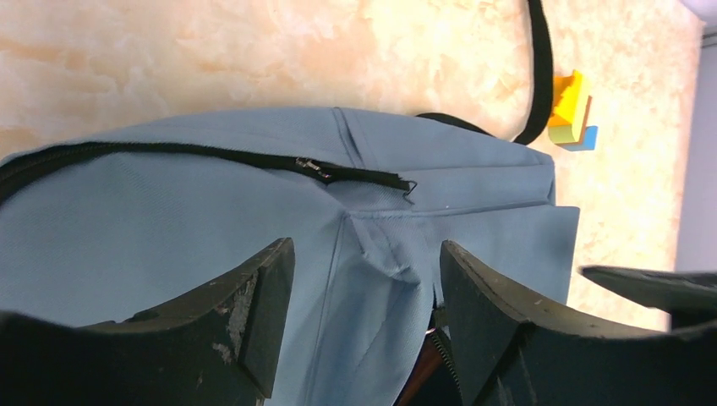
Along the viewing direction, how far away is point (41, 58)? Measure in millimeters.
~215 millimetres

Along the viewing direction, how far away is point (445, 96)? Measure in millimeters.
~377 millimetres

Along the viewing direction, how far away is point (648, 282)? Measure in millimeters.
~195 millimetres

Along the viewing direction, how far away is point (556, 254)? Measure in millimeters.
~246 millimetres

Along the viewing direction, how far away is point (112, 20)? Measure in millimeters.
~231 millimetres

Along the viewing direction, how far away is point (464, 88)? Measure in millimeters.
~390 millimetres

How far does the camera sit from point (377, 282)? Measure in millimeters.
~184 millimetres

